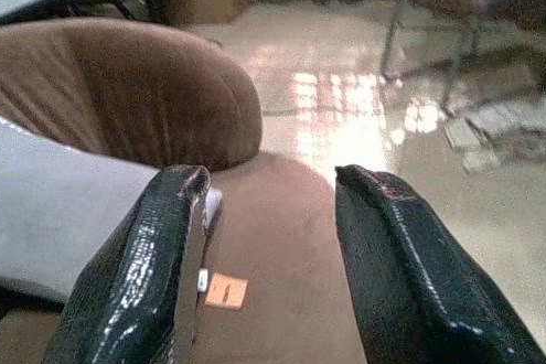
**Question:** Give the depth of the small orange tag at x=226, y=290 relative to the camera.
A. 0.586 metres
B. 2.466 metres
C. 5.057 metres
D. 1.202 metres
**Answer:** A

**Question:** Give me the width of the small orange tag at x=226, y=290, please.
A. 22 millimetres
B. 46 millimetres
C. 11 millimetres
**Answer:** B

